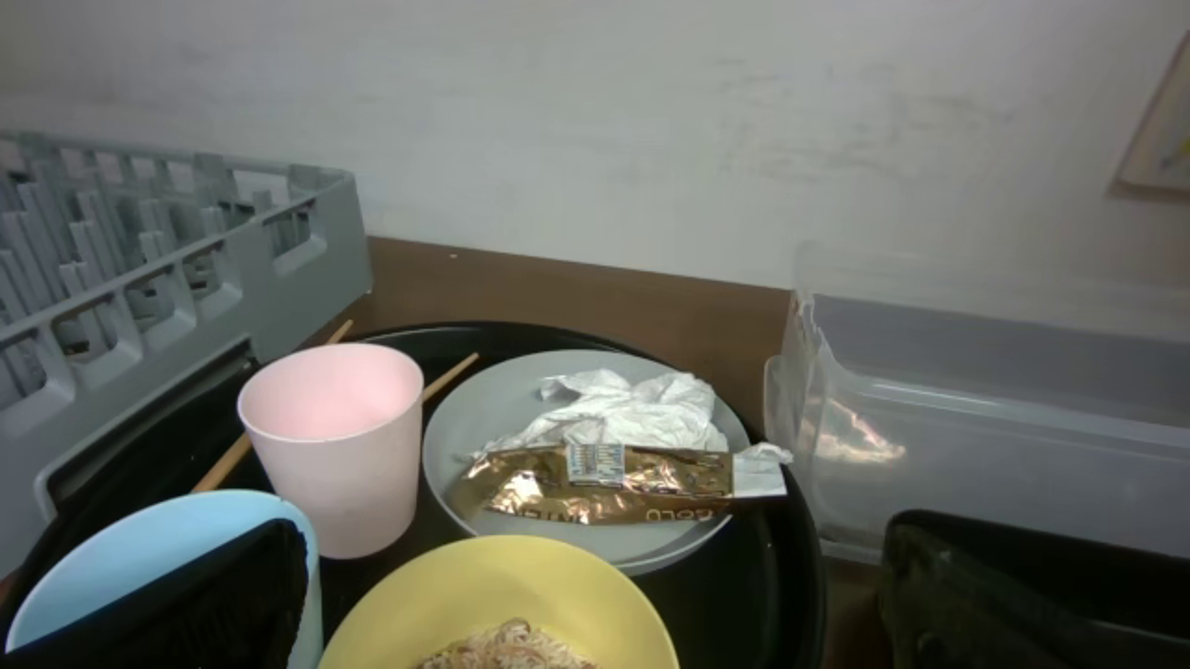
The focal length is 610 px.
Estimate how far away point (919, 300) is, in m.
0.43
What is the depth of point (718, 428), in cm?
37.5
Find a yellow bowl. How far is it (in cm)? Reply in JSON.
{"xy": [493, 578], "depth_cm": 25.1}
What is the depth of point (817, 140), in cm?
54.5
